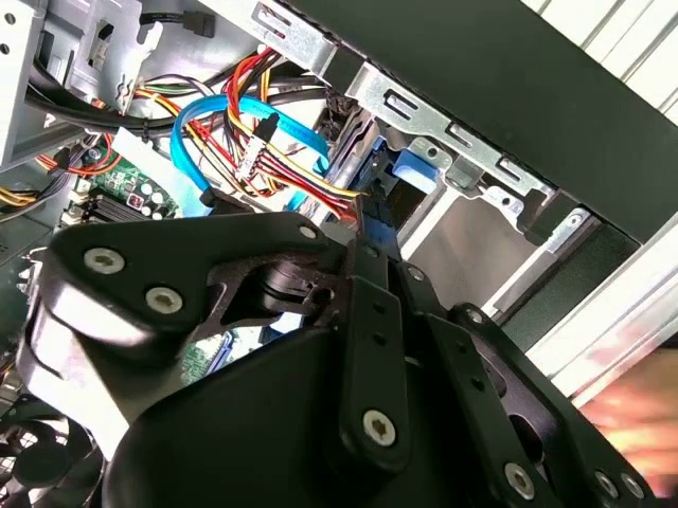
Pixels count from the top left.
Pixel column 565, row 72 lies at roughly 5.0 inches from the camera.
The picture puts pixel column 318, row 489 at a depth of 2.4 inches.
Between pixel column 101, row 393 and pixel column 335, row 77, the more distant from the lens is pixel column 335, row 77.
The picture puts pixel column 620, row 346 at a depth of 15.6 inches.
